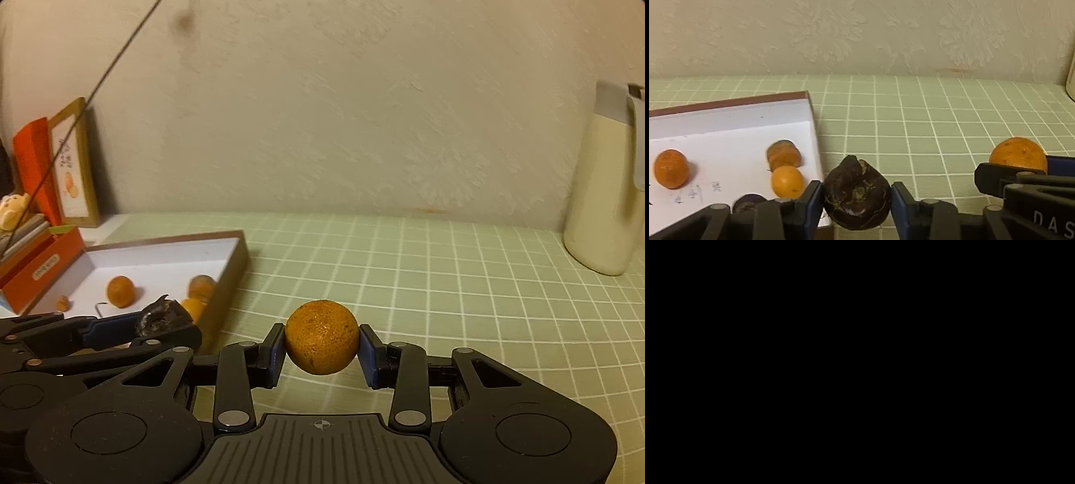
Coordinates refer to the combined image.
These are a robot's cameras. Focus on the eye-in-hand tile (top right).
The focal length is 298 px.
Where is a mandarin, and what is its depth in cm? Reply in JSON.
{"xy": [671, 168], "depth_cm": 26.1}
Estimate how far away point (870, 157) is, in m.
0.34
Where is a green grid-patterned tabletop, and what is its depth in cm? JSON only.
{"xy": [945, 118], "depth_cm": 40.3}
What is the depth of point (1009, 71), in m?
0.53
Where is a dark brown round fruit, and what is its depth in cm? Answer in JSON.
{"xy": [857, 198], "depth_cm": 14.2}
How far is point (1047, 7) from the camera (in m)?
0.46
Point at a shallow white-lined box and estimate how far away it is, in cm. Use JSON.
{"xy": [707, 123], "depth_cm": 35.5}
